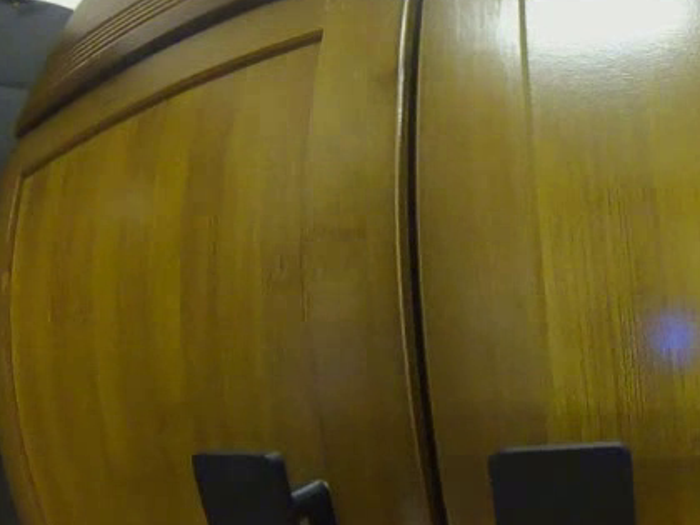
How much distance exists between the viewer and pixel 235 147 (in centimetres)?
25.1

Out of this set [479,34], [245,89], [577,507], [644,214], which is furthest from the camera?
[245,89]

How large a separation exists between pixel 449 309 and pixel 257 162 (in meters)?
0.121

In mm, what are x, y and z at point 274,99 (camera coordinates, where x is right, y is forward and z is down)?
(-42, 245, -86)

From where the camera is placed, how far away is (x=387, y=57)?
0.219 m

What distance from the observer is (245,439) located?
22.6 centimetres

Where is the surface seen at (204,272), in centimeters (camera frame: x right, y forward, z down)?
(-7.0, 24.8, 0.2)

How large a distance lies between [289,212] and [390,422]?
0.106 m

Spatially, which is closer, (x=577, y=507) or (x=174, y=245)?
(x=577, y=507)

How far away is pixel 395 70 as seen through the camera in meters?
0.215

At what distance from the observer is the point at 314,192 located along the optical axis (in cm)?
21.6

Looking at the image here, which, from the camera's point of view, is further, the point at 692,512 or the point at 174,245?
the point at 174,245

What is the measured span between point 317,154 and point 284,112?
37mm

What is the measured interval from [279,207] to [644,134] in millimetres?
147

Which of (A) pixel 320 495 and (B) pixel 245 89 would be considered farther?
(B) pixel 245 89

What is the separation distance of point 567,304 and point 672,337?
3.7 centimetres

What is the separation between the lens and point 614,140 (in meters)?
0.166

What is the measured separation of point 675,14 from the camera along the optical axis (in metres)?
0.164

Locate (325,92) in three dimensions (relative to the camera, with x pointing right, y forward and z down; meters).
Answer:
(-0.017, 0.226, -0.083)

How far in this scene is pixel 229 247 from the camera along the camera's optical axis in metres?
0.242

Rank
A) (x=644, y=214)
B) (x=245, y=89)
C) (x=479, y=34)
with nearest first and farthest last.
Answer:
(x=644, y=214) < (x=479, y=34) < (x=245, y=89)

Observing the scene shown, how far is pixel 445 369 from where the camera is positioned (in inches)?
6.97
